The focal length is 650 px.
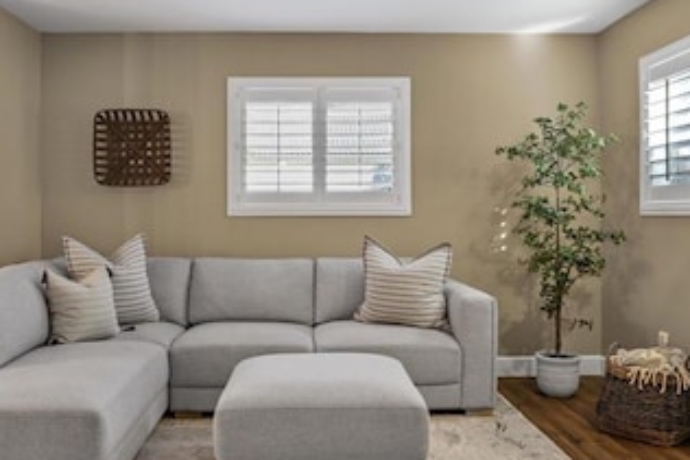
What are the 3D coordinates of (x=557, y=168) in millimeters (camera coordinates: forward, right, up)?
(4442, 1412, 412)

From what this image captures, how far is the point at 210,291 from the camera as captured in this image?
438 centimetres

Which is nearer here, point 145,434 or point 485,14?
point 145,434

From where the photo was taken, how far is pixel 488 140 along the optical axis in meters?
4.84

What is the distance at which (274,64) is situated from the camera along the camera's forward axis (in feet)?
15.5

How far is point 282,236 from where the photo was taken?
4.79m

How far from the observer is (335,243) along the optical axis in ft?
15.8

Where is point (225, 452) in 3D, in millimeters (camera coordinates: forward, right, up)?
(2575, -474, -875)

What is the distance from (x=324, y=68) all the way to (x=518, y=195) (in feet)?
5.54

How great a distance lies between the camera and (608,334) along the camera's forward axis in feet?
15.7

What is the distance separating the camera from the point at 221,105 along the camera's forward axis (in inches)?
186

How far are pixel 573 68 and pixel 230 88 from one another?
2.52 m

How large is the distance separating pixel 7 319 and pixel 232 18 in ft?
7.91

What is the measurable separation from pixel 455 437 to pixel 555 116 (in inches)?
99.1

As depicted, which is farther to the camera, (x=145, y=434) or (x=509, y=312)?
(x=509, y=312)

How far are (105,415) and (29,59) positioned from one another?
301cm

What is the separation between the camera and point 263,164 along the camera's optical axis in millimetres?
4761

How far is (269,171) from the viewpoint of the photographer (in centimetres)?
477

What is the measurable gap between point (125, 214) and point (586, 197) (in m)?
3.31

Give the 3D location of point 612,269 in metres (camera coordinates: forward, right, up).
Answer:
(4.67, 1.85, -0.27)

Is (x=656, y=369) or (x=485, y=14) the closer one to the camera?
(x=656, y=369)
